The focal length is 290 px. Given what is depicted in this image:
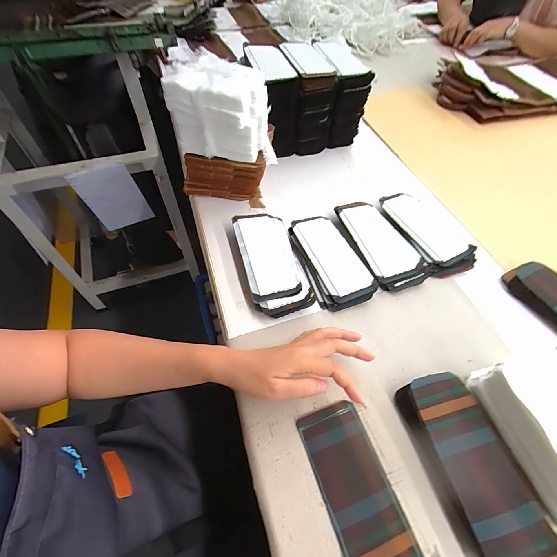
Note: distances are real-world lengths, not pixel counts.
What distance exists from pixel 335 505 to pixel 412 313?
0.259m

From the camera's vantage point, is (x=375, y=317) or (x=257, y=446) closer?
(x=257, y=446)

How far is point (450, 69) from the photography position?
786mm

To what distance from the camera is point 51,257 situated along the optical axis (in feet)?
2.874

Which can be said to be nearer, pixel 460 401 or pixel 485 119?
pixel 460 401

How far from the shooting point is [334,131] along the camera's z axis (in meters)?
0.618

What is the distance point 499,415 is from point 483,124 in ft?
2.487

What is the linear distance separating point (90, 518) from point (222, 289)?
273 mm

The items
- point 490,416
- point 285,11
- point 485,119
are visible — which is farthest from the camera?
point 285,11

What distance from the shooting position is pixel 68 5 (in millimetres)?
645

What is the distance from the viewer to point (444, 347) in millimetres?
394

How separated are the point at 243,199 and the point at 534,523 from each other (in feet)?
1.818

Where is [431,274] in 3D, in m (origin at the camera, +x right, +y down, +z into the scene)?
(0.237, -0.006, 0.448)

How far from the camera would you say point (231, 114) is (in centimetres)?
39.1

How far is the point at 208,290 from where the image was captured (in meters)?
1.064

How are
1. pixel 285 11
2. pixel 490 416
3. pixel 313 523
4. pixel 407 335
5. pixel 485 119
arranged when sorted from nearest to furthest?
1. pixel 313 523
2. pixel 490 416
3. pixel 407 335
4. pixel 485 119
5. pixel 285 11

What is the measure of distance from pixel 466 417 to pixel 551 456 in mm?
70

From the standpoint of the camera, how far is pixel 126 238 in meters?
1.144

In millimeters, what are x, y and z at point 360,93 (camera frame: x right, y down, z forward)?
(160, -361, 565)

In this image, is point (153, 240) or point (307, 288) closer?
point (307, 288)

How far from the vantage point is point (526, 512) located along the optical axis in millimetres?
273

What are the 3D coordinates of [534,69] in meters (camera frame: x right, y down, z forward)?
(0.761, -0.621, 0.860)

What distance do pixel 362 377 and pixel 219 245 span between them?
291mm
